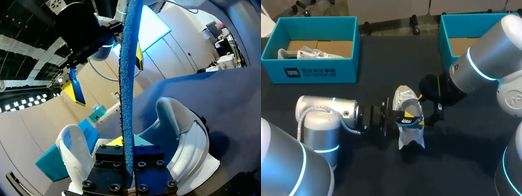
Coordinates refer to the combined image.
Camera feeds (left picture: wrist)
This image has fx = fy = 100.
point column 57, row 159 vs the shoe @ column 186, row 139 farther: point column 57, row 159
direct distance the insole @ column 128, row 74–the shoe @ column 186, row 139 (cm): 7
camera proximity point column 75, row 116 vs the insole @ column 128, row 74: insole @ column 128, row 74
